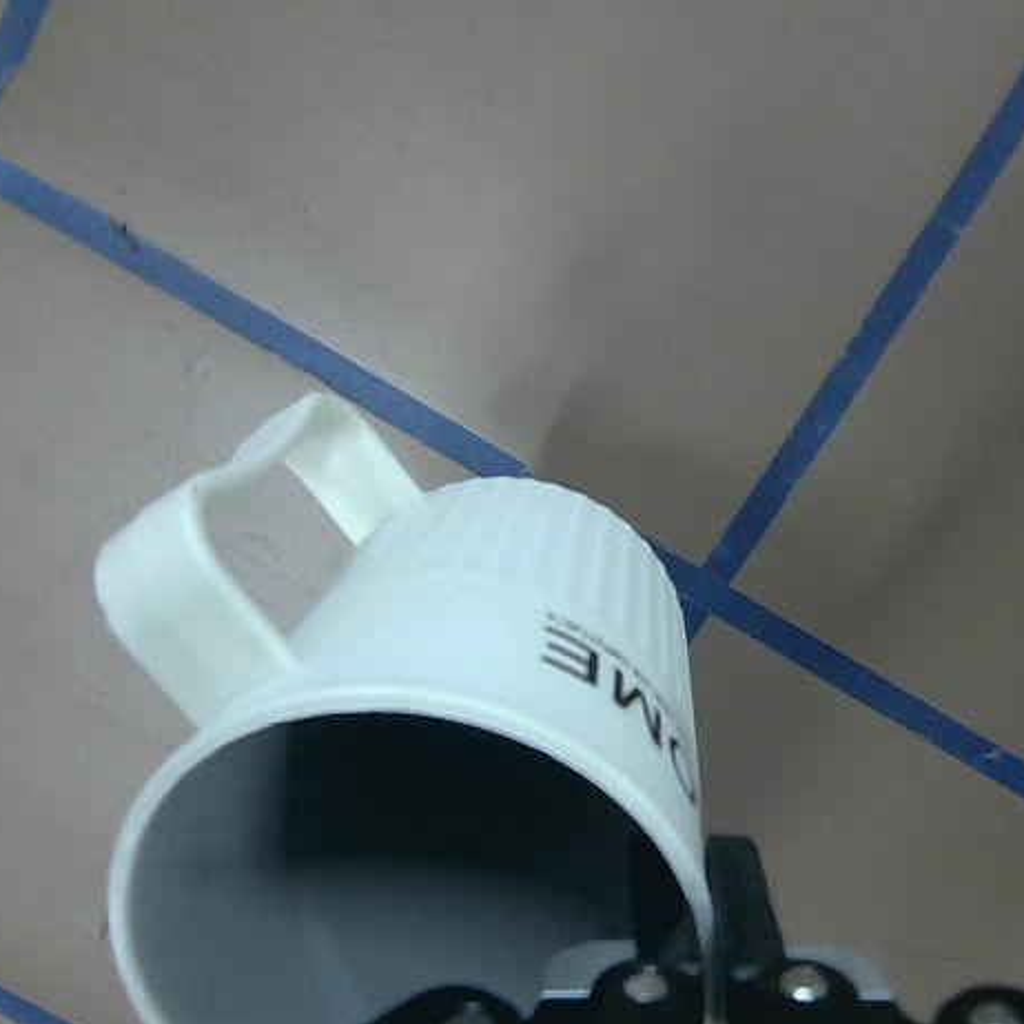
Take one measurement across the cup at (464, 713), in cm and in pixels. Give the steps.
Physical span ~ 7.6 cm
Edge pixels: (191, 739), (689, 693)
Apparent span = sqrt((689 - 191)**2 + (739 - 693)**2) = 500 px
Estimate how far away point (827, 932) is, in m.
0.319
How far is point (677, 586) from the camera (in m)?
0.296
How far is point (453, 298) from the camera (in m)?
0.281
